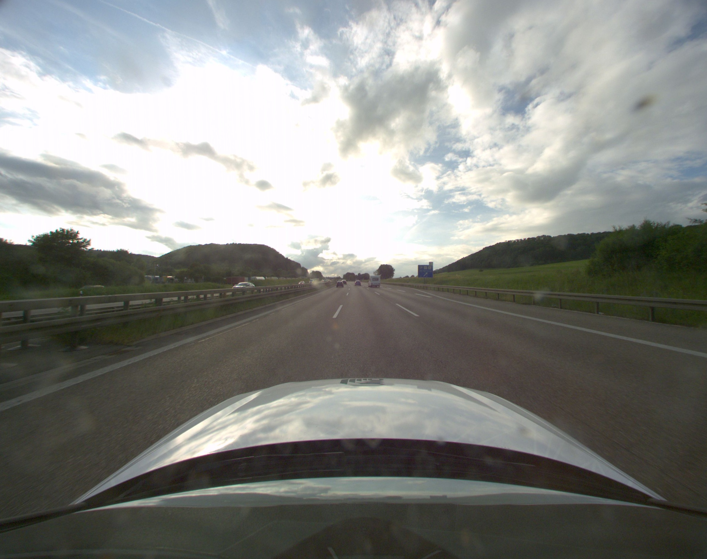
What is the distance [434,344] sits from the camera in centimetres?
616

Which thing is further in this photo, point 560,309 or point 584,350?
point 560,309

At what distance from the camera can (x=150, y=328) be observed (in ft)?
25.2

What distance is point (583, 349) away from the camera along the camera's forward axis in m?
5.43

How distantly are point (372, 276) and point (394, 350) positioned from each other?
4861cm

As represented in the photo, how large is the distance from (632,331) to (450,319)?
4.80 metres

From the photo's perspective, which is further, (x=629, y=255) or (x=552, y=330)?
(x=629, y=255)

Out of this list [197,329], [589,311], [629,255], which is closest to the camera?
[197,329]

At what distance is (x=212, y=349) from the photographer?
20.2ft

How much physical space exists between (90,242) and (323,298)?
4677 centimetres

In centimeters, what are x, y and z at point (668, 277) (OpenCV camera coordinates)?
(1541, -2, 1314)

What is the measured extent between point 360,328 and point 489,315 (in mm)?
5892

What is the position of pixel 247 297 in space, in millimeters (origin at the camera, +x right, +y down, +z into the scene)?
(-6327, 1070, 15044)

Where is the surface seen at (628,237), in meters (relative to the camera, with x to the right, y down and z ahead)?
(16.22, -2.42, 15.91)

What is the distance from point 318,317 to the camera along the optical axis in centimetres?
1130

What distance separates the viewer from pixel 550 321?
889 centimetres

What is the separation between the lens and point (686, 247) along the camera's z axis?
1234 centimetres

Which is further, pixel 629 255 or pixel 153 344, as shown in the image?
pixel 629 255

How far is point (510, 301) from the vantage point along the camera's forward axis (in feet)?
55.6

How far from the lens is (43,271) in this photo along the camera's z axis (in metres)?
36.2

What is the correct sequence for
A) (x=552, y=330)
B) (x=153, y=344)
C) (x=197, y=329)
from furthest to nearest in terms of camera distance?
(x=197, y=329) > (x=552, y=330) > (x=153, y=344)

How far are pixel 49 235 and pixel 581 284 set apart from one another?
64.8 metres

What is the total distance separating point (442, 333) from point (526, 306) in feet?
28.1
